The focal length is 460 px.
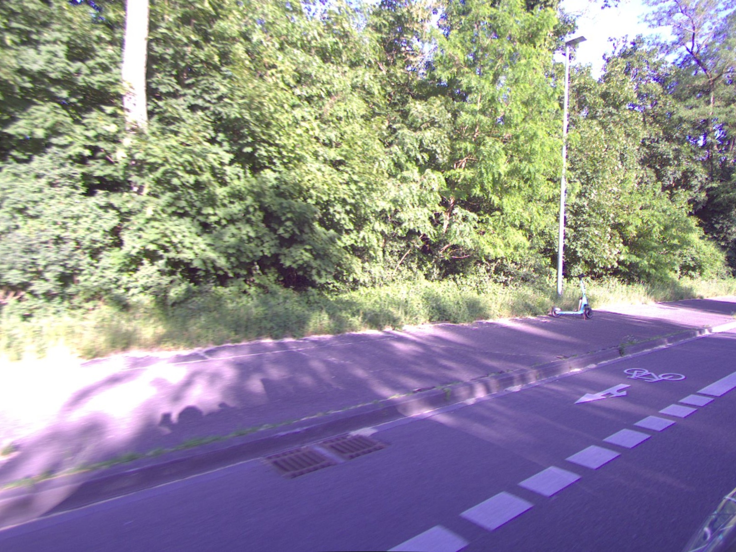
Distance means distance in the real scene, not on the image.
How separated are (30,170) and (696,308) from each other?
20.1 meters

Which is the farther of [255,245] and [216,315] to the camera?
[255,245]

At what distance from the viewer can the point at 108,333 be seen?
21.9 ft

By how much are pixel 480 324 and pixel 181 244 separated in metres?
6.64

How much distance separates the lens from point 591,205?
18022mm

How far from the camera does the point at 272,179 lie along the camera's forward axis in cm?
923

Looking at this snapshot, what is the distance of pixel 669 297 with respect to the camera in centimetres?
1972

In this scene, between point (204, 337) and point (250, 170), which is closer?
point (204, 337)

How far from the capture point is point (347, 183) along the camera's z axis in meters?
9.46

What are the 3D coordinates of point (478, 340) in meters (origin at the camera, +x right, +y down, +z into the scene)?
(2.08, 1.17, 8.60)

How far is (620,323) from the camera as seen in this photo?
11.9 m

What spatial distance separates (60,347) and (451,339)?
617 centimetres

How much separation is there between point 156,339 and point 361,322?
381 centimetres

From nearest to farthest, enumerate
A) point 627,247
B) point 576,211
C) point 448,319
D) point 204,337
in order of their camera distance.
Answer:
point 204,337, point 448,319, point 576,211, point 627,247

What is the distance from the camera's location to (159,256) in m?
8.11

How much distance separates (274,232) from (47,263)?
3.79 metres

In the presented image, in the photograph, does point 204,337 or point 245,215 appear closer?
point 204,337

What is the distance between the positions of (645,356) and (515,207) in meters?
6.88

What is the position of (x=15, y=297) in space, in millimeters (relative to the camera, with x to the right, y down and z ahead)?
(-5441, 325, 7118)

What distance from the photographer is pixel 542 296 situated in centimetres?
1317

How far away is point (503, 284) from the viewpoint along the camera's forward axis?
13.6 meters

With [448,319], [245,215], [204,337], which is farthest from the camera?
[448,319]

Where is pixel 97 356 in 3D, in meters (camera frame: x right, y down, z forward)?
(-3.59, 1.03, 6.12)
